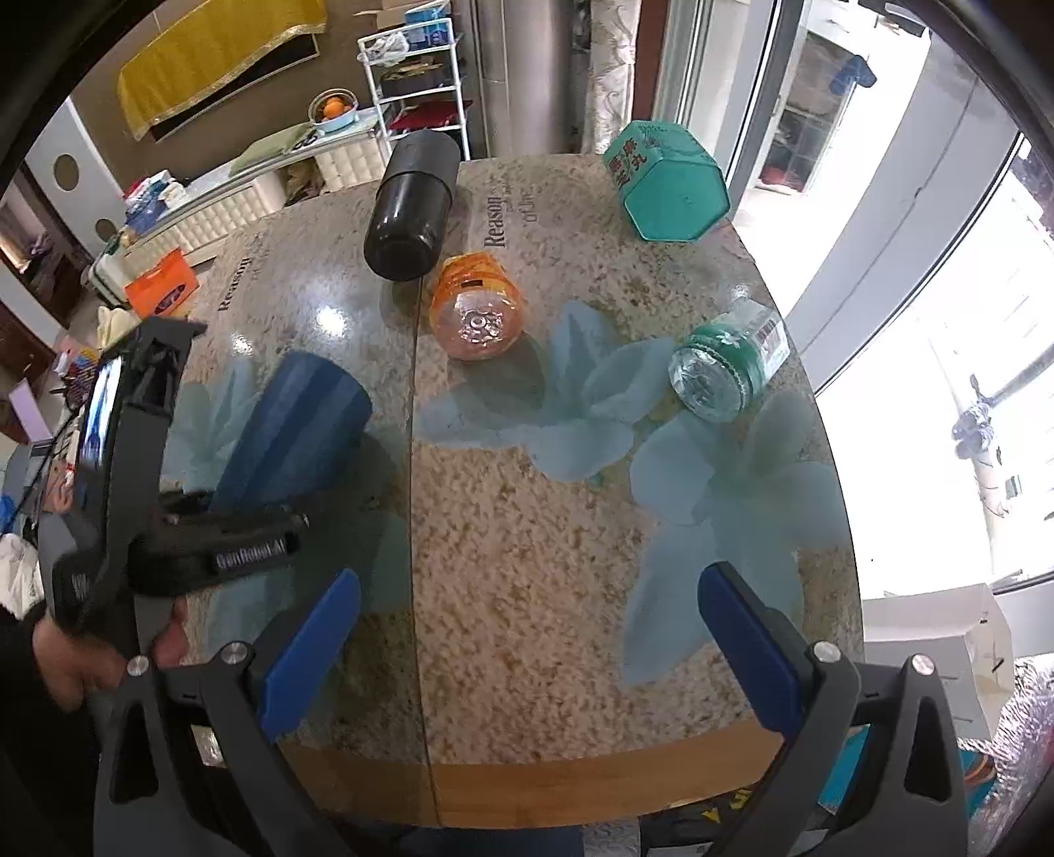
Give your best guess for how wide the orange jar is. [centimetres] 6.3 centimetres
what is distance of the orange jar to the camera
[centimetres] 25.1 centimetres
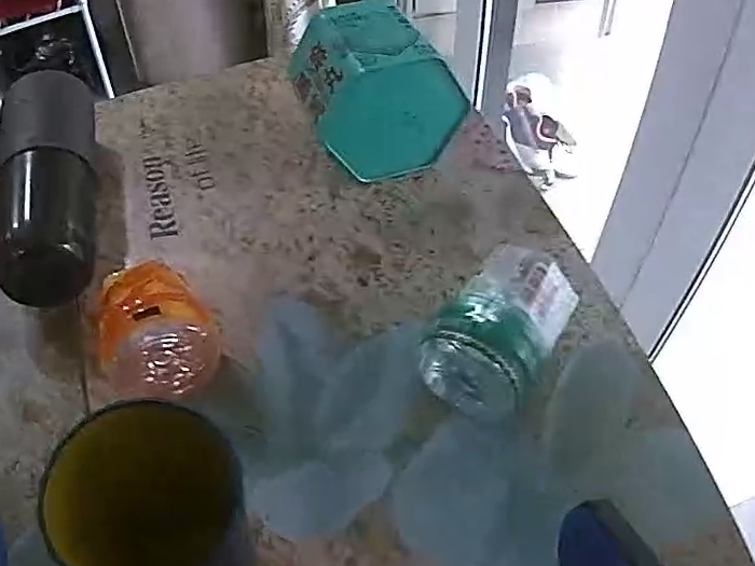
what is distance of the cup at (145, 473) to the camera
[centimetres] 26.5 centimetres
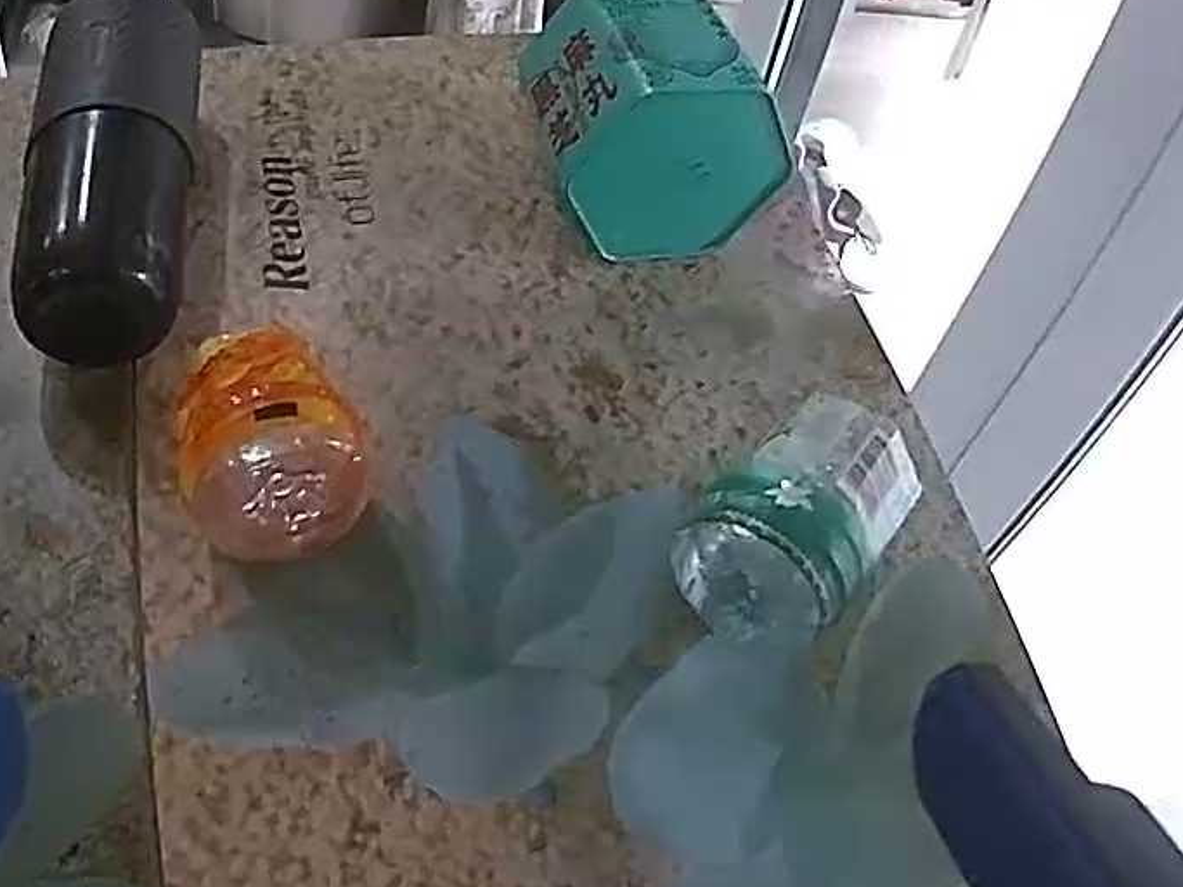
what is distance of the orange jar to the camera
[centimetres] 32.7 centimetres
